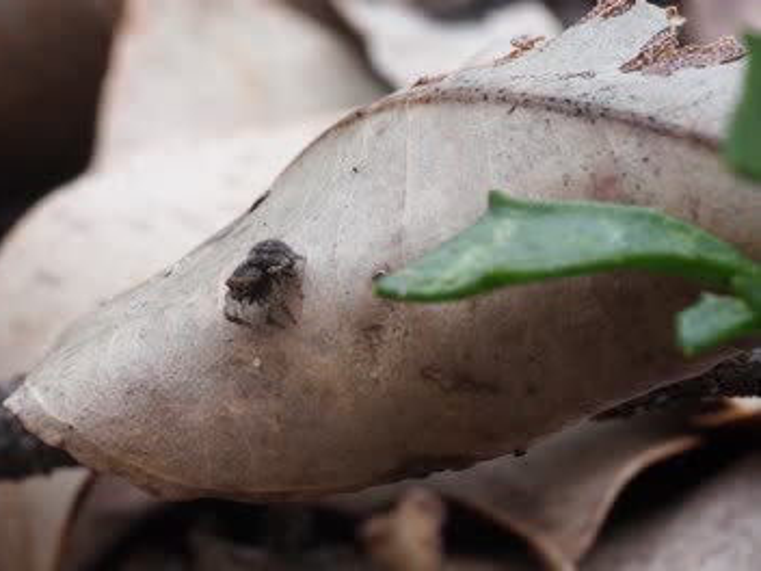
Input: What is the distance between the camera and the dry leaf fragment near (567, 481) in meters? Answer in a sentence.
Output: Its depth is about 0.153 m.
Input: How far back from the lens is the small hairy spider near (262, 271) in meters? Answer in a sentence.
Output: I'd estimate 0.127 m.
